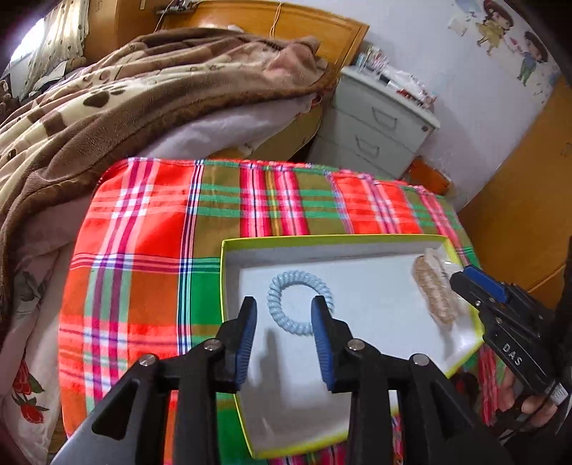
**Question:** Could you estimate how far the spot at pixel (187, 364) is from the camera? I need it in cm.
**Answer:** The spot at pixel (187, 364) sits about 6.6 cm away.

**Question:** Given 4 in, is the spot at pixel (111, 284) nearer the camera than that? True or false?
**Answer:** False.

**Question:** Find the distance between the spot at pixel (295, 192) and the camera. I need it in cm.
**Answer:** It's about 24.1 cm away.

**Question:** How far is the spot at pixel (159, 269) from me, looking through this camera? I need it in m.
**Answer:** The spot at pixel (159, 269) sits about 0.158 m away.

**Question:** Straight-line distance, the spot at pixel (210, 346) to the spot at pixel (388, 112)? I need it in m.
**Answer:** About 0.847 m apart.

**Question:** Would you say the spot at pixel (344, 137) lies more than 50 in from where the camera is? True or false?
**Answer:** False.

